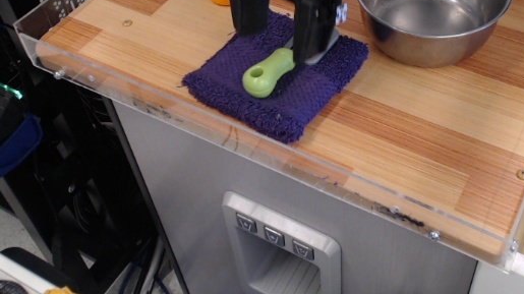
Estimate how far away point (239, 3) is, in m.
0.42
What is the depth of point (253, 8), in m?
0.43
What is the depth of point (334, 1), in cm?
37.5
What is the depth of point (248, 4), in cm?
42.6
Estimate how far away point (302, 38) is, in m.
0.39
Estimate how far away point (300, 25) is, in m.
0.39
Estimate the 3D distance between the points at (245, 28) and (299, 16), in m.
0.06
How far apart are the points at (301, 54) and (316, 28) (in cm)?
2.2
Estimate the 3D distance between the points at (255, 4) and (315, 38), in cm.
5.8
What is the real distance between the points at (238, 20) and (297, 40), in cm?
5.7
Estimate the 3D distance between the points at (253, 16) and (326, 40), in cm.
6.0
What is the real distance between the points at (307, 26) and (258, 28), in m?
0.07
